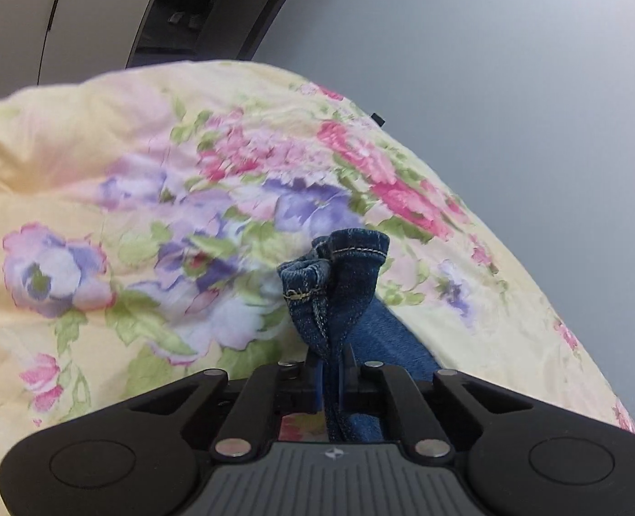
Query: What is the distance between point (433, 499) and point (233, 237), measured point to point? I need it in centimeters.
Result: 24cm
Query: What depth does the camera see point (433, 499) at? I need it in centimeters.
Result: 4cm
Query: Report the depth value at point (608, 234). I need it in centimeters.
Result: 125cm
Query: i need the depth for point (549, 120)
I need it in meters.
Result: 1.27m
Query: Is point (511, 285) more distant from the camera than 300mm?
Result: Yep
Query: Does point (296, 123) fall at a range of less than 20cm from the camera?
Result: Nope
